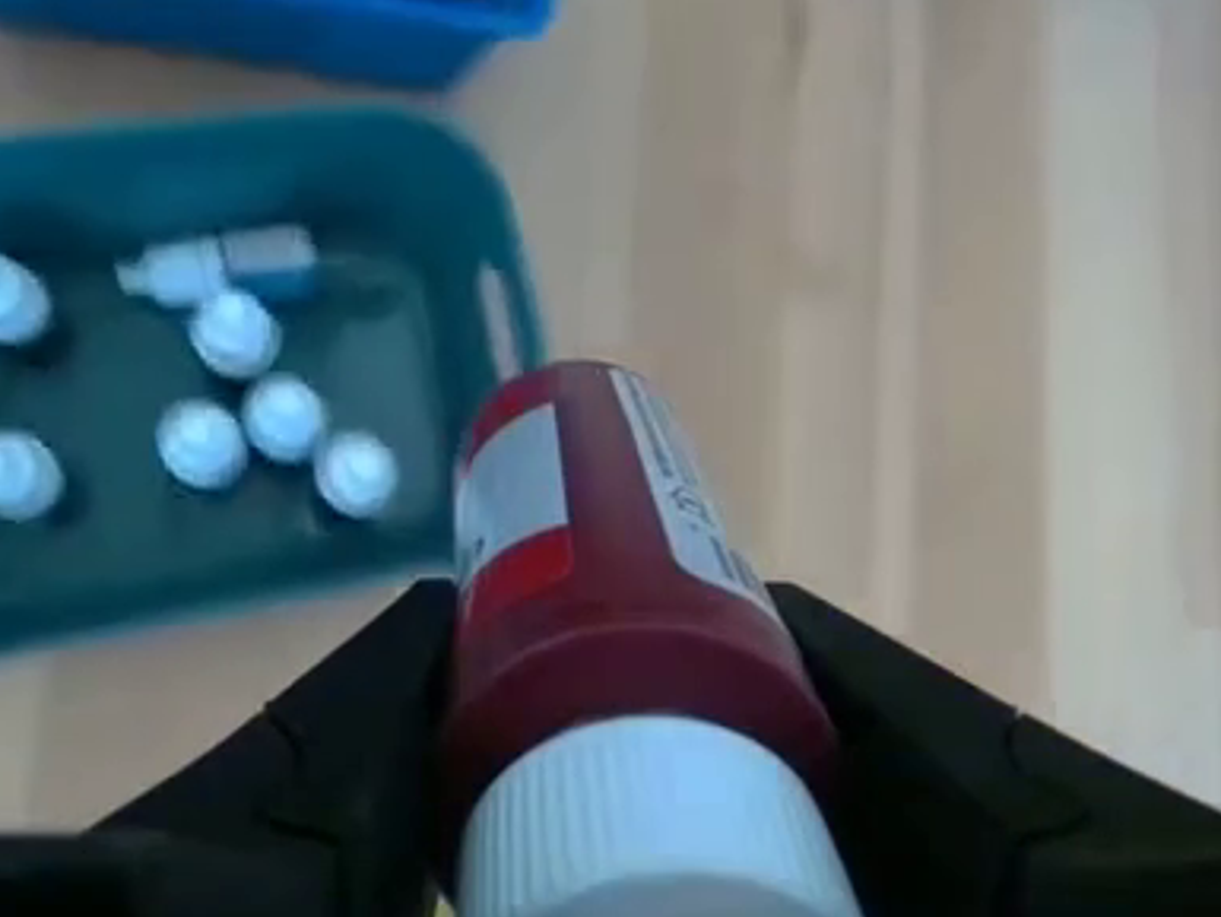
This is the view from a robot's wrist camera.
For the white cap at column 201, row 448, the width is 1.9 cm.
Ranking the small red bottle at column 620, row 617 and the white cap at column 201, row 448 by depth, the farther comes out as the white cap.
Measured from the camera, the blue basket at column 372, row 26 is 24.1 cm away.
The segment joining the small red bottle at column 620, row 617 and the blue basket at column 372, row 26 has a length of 20.2 cm.
